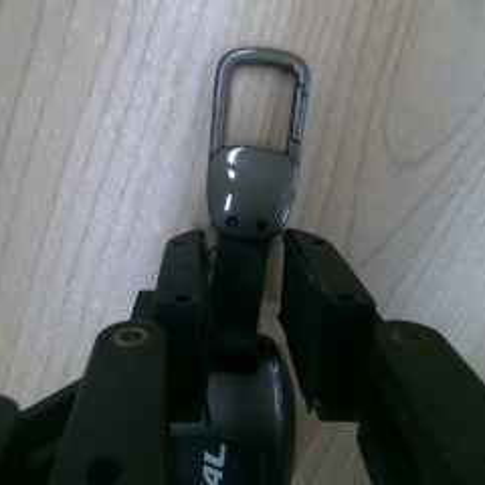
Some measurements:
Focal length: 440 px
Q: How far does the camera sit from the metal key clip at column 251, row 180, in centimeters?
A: around 8.6 centimeters
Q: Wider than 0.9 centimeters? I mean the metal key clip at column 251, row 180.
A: yes
